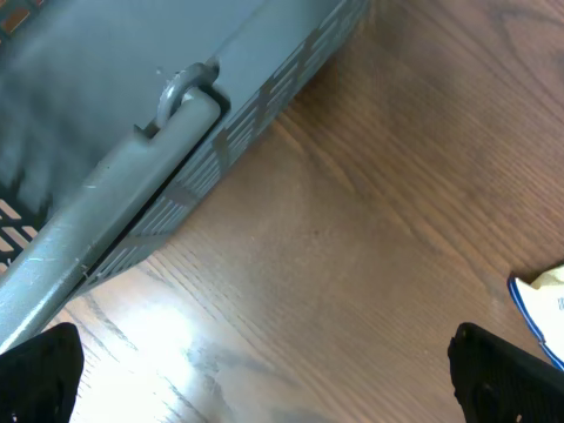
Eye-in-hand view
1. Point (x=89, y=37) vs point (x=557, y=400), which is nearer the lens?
point (x=557, y=400)
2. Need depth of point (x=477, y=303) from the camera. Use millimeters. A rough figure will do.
384
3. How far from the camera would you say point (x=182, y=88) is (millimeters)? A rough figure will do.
145
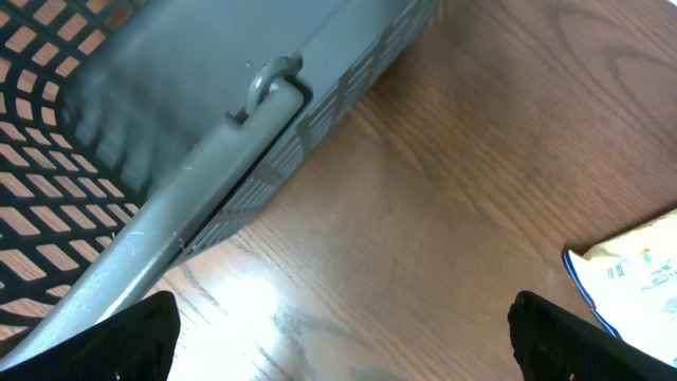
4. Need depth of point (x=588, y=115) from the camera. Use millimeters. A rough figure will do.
390
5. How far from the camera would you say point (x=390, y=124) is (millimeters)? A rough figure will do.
378
